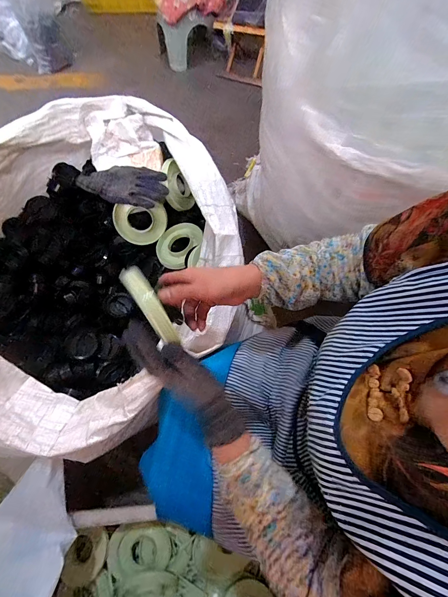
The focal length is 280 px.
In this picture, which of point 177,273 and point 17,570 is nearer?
point 177,273

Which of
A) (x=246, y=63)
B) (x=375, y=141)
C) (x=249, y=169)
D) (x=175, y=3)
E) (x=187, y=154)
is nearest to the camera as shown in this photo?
(x=375, y=141)

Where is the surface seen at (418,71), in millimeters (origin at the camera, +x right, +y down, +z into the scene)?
(218, -256, 313)

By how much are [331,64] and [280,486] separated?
0.570 meters

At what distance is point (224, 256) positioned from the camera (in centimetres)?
56.4

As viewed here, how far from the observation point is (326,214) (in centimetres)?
57.7

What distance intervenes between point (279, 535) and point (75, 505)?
45.7cm

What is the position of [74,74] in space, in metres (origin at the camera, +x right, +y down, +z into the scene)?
(-0.973, -1.458, 1.810)

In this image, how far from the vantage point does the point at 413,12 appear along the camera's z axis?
29.0 cm

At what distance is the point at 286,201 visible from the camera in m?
0.695

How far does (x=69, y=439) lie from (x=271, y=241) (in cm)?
72.9

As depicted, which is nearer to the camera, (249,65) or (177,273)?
(177,273)

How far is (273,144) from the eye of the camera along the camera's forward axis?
0.636 metres

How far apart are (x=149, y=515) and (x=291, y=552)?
392mm

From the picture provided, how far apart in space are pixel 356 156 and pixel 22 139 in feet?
2.110

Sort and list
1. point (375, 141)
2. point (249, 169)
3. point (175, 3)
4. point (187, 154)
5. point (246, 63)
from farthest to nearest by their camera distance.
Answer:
1. point (246, 63)
2. point (175, 3)
3. point (249, 169)
4. point (187, 154)
5. point (375, 141)

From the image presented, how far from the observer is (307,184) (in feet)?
1.874

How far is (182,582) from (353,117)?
107.5 centimetres

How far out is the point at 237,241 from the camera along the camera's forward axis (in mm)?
576

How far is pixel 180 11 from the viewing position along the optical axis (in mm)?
1652

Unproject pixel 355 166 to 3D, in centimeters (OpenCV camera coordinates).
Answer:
(20.8, -20.8, 44.0)

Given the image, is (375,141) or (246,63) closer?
(375,141)

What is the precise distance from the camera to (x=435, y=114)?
1.147 ft
